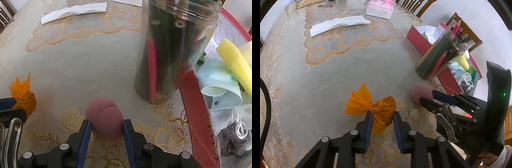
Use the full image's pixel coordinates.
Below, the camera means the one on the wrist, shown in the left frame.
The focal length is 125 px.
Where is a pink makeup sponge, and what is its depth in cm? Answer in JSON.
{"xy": [105, 119], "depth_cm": 11.6}
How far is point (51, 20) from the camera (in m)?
0.280
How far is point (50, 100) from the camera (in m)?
0.172
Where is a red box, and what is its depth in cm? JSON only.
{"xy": [199, 117], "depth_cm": 11.0}
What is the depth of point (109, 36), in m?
0.224
